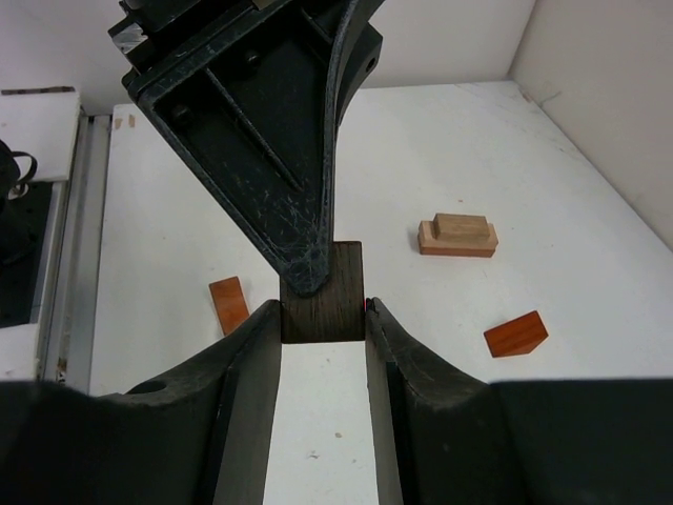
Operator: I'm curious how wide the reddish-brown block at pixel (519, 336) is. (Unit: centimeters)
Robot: 3.4 cm
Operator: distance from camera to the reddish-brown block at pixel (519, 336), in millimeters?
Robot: 413 mm
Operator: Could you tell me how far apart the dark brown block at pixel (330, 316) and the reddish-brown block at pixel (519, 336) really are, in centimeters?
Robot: 33.4 cm
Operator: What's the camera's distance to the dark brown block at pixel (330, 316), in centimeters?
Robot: 14.1 cm
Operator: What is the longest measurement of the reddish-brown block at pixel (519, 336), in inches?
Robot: 2.2 in
